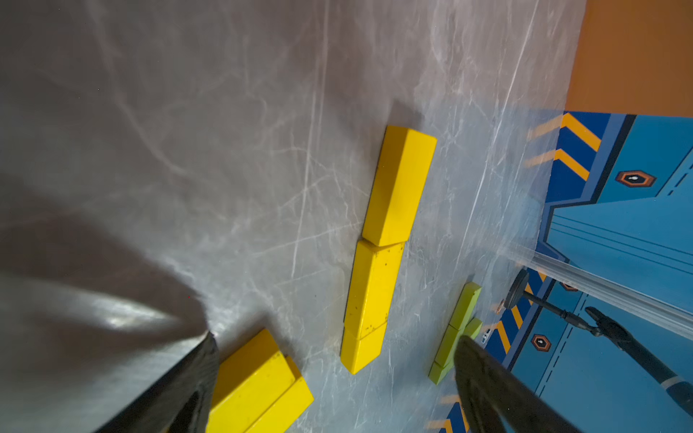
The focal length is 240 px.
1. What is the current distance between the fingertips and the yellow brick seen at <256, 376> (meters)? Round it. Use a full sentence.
Distance from the claw tips to the yellow brick seen at <256, 376> is estimated at 0.04 m.
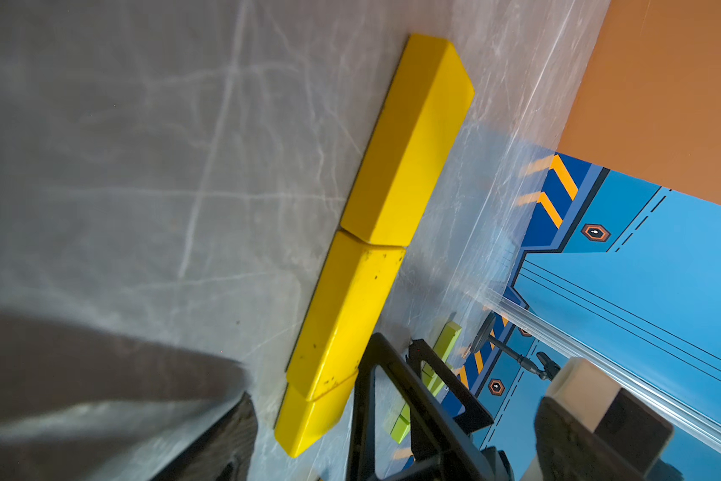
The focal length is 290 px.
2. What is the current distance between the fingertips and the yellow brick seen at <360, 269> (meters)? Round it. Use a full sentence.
Distance from the claw tips to the yellow brick seen at <360, 269> is estimated at 0.05 m.
